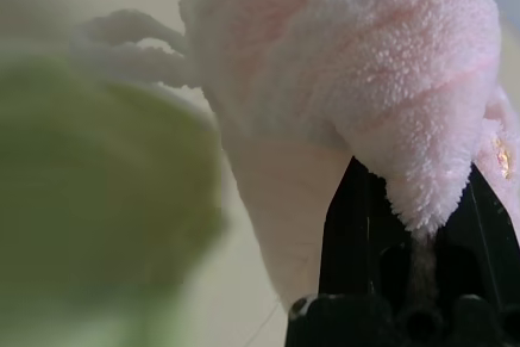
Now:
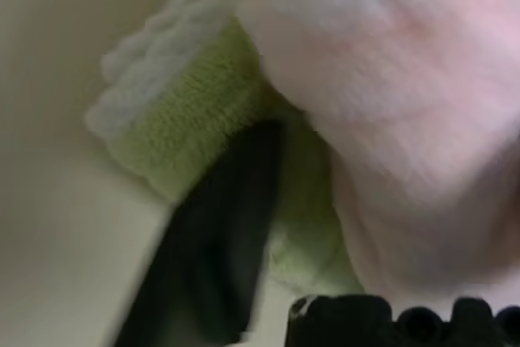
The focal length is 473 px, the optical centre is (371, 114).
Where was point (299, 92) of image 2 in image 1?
moved
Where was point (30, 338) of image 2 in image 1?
out of view
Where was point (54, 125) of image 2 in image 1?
out of view
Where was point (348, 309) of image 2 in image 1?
on the gripper
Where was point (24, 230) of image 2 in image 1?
out of view
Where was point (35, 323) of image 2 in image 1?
out of view
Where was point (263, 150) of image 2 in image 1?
on the gripper
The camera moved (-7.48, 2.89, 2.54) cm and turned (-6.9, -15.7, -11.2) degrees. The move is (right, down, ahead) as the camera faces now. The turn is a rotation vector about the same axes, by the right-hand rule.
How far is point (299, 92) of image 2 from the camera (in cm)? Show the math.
Same point in image 1: it moved, so can't triangulate
Estimated depth ≈ 8.9 cm
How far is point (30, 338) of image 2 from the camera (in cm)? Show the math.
Same point in image 1: out of view, so can't triangulate
Estimated depth ≈ 11.3 cm
